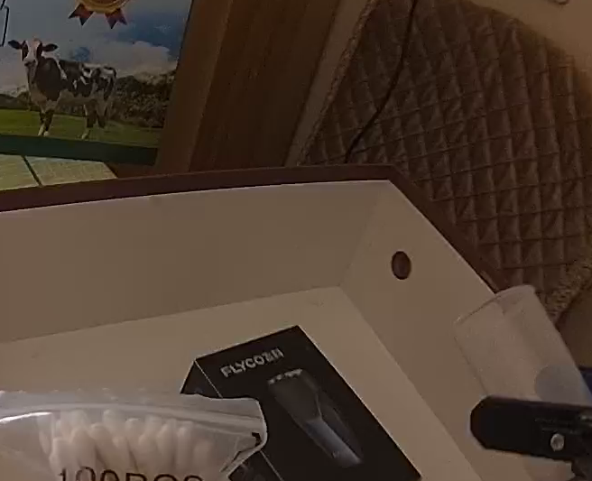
the point at (x=462, y=241) distance from viewpoint = 44.6 cm
range to the point at (x=166, y=293) = 44.4 cm
closest to lens, the point at (x=115, y=379) or the point at (x=2, y=101) = the point at (x=115, y=379)
